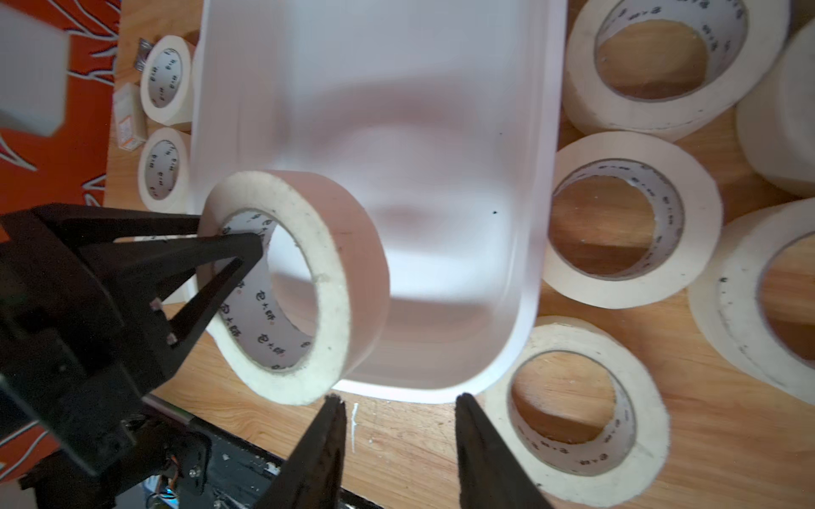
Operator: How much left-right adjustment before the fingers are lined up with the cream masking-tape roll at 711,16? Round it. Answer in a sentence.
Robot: Measured left/right from the fingertips, the cream masking-tape roll at 711,16 sits 0.22 m right.
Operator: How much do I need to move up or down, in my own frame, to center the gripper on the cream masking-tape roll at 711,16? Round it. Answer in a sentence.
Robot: In the tool frame, the cream masking-tape roll at 711,16's up/down displacement from the approach line is 0.13 m up.
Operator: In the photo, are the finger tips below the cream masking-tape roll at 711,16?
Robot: Yes.
